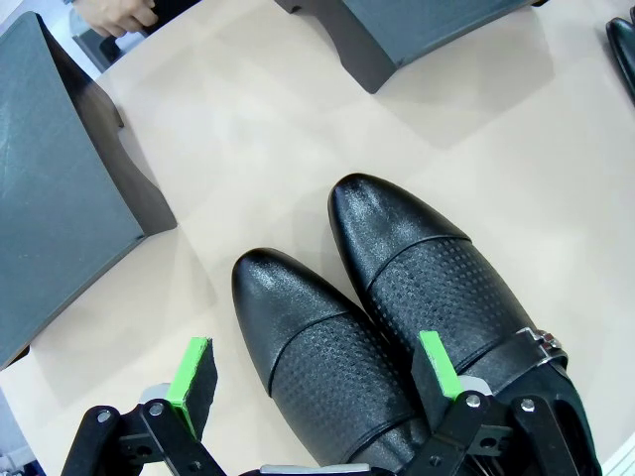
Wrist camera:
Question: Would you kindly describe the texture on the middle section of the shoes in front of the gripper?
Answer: A woven-looking, embossed texture

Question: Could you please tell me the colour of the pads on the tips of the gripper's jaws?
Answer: Bright green

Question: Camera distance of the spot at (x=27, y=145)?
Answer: 211 mm

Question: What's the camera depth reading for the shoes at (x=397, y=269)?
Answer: 206 mm

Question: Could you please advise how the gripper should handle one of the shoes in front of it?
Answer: Please grip it gently by the sides near the opening, so that the smooth toe isn't scratched.

